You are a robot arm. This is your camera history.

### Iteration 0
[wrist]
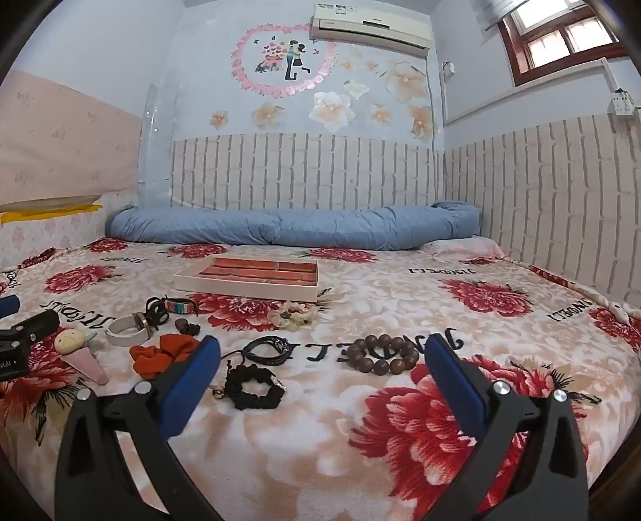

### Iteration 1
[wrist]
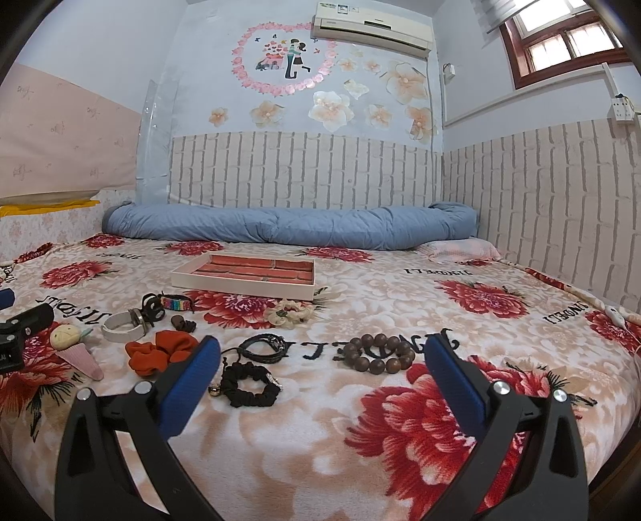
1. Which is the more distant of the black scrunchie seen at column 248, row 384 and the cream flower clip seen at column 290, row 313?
Comparing the black scrunchie seen at column 248, row 384 with the cream flower clip seen at column 290, row 313, the object at greater depth is the cream flower clip.
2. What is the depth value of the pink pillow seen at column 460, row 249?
The pink pillow seen at column 460, row 249 has a depth from the camera of 99.7 centimetres.
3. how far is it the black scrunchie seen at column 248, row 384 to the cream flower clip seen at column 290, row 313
The straight-line distance between the black scrunchie seen at column 248, row 384 and the cream flower clip seen at column 290, row 313 is 17.0 centimetres.
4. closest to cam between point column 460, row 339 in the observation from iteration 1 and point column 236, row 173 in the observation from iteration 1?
Looking at point column 460, row 339 in the observation from iteration 1 and point column 236, row 173 in the observation from iteration 1, what sits nearer the lens is point column 460, row 339 in the observation from iteration 1.
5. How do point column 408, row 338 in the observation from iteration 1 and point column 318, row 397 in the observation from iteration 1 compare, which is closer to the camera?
Of point column 408, row 338 in the observation from iteration 1 and point column 318, row 397 in the observation from iteration 1, the lower depth value goes to point column 318, row 397 in the observation from iteration 1.
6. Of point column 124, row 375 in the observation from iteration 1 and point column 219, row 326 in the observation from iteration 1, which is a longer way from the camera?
Of the pair point column 124, row 375 in the observation from iteration 1 and point column 219, row 326 in the observation from iteration 1, the one farther out is point column 219, row 326 in the observation from iteration 1.
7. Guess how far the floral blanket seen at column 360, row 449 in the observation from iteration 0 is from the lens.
The floral blanket seen at column 360, row 449 in the observation from iteration 0 lies at roughly 15.8 centimetres from the camera.
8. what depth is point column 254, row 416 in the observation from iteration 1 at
Point column 254, row 416 in the observation from iteration 1 sits 18.5 centimetres from the camera.
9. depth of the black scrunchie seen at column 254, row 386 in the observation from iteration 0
As far as I can tell, the black scrunchie seen at column 254, row 386 in the observation from iteration 0 is 23.7 centimetres from the camera.
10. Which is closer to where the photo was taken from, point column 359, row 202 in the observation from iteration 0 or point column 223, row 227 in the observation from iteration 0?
Of point column 359, row 202 in the observation from iteration 0 and point column 223, row 227 in the observation from iteration 0, the one in front from the camera's view is point column 223, row 227 in the observation from iteration 0.
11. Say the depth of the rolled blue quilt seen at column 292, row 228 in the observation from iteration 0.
The distance between the lens and the rolled blue quilt seen at column 292, row 228 in the observation from iteration 0 is 107.2 centimetres.
